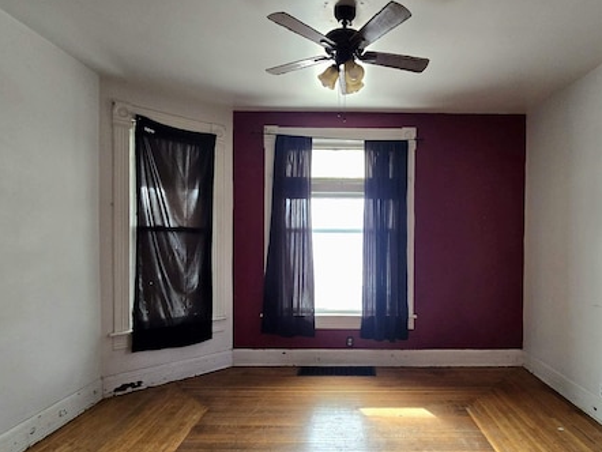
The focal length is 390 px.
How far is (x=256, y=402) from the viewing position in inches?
124

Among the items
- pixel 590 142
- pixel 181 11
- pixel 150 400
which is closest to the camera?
pixel 181 11

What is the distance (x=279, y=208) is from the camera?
159 inches

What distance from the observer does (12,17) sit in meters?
2.60

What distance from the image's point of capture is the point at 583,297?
281 centimetres

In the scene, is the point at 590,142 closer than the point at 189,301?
Yes

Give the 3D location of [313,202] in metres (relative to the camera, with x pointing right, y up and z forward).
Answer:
(0.16, 0.24, 4.10)

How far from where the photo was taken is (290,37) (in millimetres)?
2577

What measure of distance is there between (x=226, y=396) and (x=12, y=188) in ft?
6.94

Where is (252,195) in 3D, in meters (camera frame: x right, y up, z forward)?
(-0.47, 0.30, 4.11)

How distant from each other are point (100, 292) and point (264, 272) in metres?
1.43

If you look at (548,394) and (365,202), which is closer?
(548,394)

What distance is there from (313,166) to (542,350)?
288 centimetres

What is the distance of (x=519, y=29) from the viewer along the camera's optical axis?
228cm

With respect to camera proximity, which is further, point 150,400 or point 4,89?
point 150,400

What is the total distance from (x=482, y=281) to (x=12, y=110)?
4052 millimetres

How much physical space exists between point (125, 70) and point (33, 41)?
0.60m

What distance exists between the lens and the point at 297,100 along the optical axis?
12.3 ft

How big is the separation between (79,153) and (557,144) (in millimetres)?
3940

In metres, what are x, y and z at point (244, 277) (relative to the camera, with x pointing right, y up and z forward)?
(-0.56, -0.54, 4.10)

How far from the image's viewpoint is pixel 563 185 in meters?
3.15

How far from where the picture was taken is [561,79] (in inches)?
116

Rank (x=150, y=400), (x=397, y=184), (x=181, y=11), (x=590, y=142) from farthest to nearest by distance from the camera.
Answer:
(x=397, y=184), (x=150, y=400), (x=590, y=142), (x=181, y=11)
